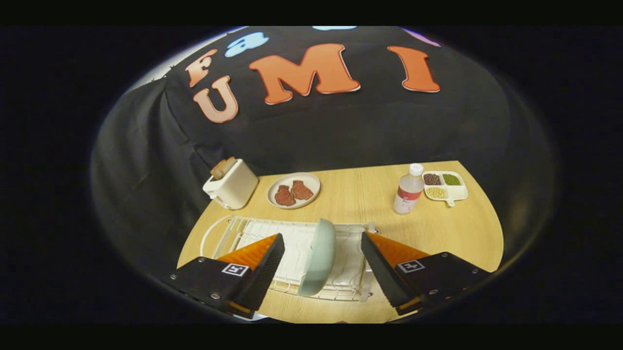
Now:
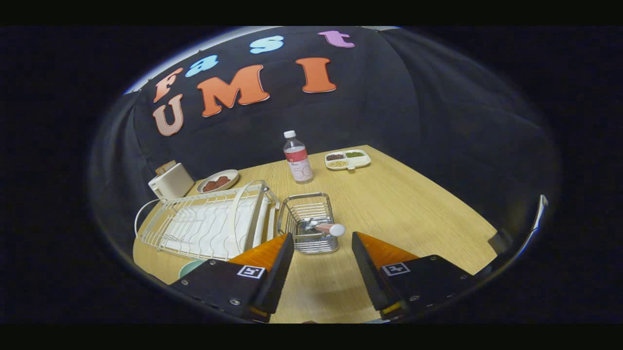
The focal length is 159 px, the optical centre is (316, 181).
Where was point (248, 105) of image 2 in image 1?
[331, 95]
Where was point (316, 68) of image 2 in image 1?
[415, 61]
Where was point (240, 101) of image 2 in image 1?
[319, 88]
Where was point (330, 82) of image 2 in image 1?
[433, 82]
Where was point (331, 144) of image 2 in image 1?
[424, 156]
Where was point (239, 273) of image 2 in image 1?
on the gripper
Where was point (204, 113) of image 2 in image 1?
[268, 100]
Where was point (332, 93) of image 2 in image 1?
[433, 95]
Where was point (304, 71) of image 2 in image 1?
[401, 62]
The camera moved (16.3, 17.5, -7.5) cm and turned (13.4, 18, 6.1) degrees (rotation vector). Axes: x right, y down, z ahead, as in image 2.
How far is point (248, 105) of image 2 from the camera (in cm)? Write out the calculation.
In image 1: (331, 95)
Lens distortion: too large to triangulate
Depth by eye ≈ 58.5 cm
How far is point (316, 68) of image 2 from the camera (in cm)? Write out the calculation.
In image 1: (415, 61)
Lens distortion: too large to triangulate
Depth by eye ≈ 52.5 cm
